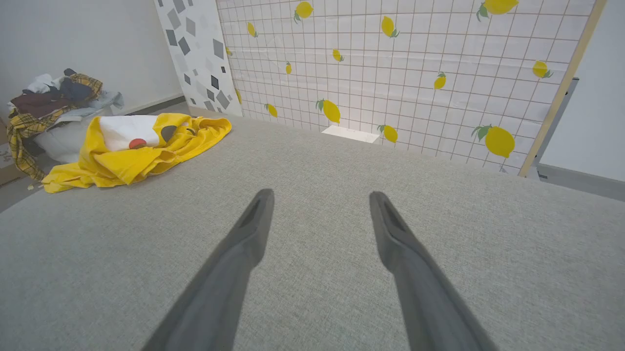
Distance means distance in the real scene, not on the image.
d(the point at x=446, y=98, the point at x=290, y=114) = 65.1 centimetres.
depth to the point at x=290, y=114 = 113.0 centimetres.
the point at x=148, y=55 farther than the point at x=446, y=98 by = 96.3 centimetres.
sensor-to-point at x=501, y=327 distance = 15.9 centimetres.
